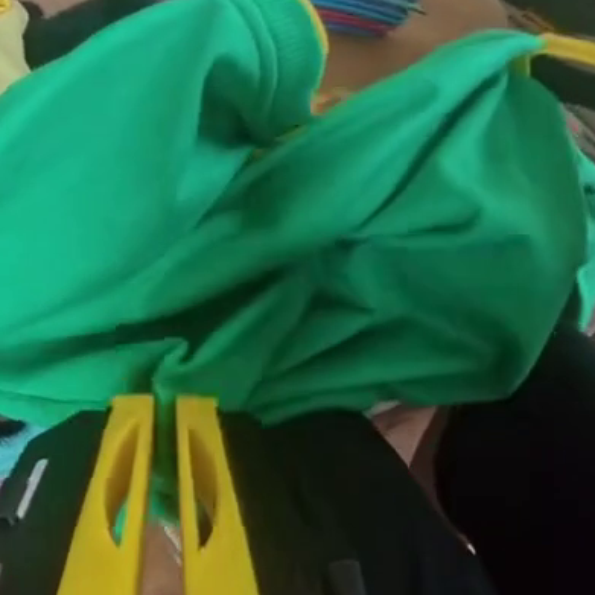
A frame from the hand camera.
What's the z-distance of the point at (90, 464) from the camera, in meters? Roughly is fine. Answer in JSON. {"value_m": 0.08}
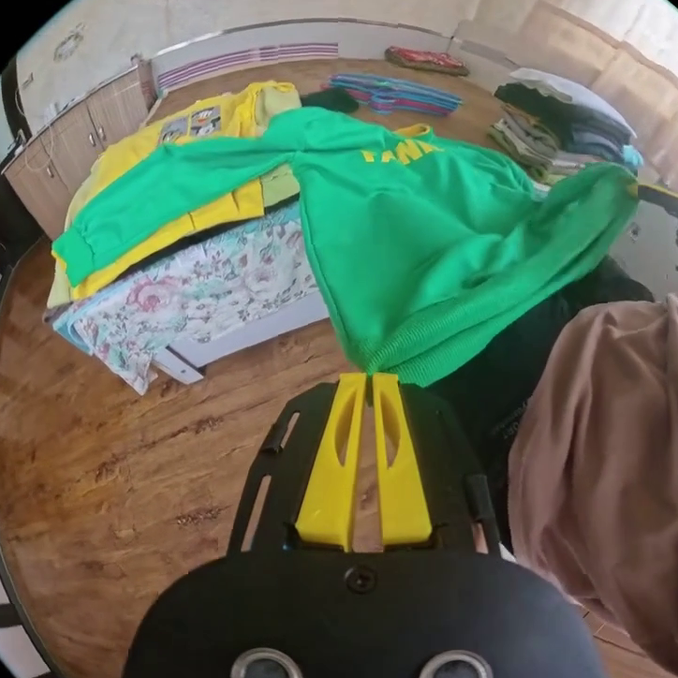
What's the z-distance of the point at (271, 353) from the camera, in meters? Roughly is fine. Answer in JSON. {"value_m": 0.84}
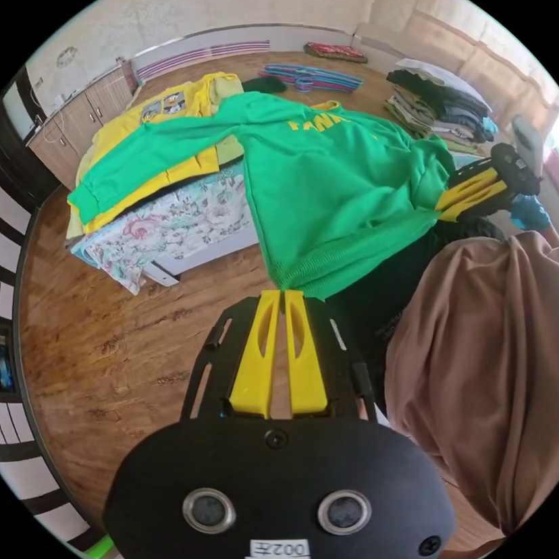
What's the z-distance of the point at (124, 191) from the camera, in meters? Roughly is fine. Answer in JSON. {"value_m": 0.30}
